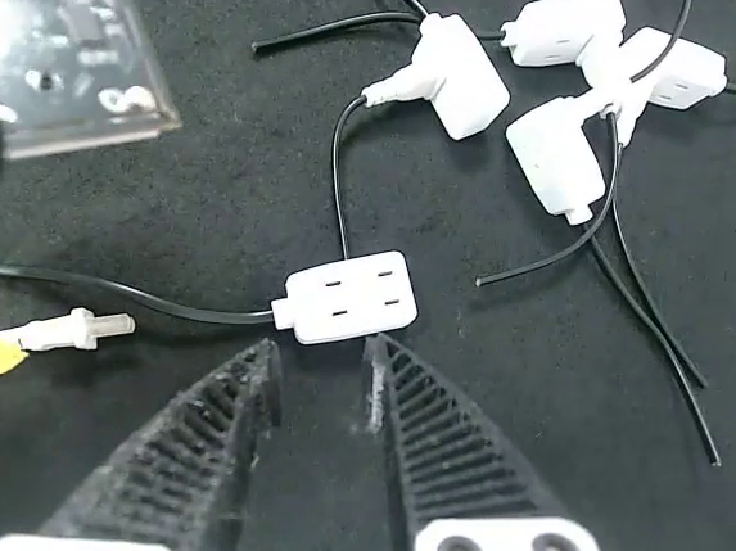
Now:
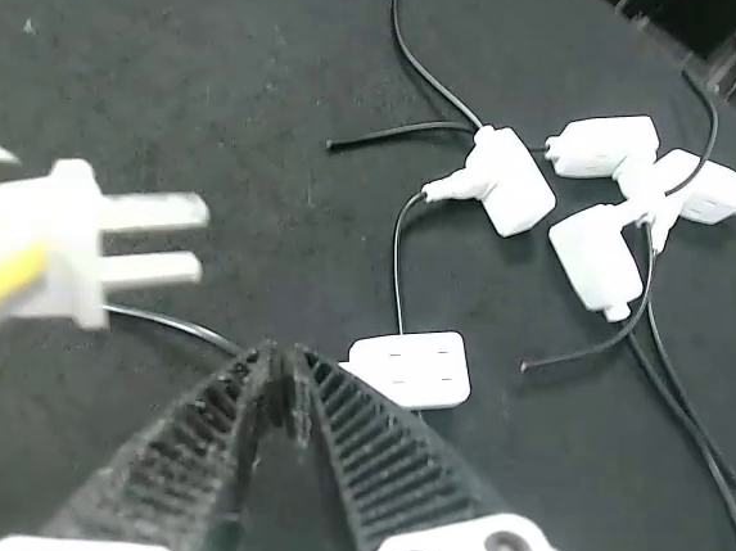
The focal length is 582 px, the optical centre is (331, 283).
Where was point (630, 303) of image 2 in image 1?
[591, 205]
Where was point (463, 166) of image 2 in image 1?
[408, 62]
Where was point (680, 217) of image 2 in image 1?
[648, 104]
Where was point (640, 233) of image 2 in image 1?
[604, 125]
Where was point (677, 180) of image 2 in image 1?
[645, 63]
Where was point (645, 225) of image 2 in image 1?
[610, 116]
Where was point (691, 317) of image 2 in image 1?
[659, 214]
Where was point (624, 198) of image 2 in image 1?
[588, 87]
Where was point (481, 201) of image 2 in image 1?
[429, 100]
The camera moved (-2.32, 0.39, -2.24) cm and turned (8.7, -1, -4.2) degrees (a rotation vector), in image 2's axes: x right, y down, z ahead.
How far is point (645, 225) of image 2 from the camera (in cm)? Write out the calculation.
Same point in image 1: (610, 116)
Lens distortion: small
With the camera's turn undone = (610, 116) rotated by (-8.7, 1, 4.2) degrees = (623, 228)
Parallax in x = 623 - 645 = -22 px
Pixels from centre = 623 - 331 = 292 px
Depth = (focal length × move right - pixels from centre × move ahead) / parallax = (582 × (-2.32) - 292 × (-2.24)) / (-22) = (-1350.24 - (-654.08)) / (-22) = -696.16 / (-22) = 31.6 cm
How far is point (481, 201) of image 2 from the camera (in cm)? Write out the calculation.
Same point in image 1: (429, 100)
Lens distortion: small
With the camera's turn undone = (429, 100) rotated by (-8.7, 1, 4.2) degrees = (446, 201)
Parallax in x = 446 - 481 = -35 px
Pixels from centre = 446 - 331 = 115 px
Depth = (focal length × move right - pixels from centre × move ahead) / parallax = (582 × (-2.32) - 115 × (-2.24)) / (-35) = (-1350.24 - (-257.6)) / (-35) = -1092.64 / (-35) = 31.2 cm
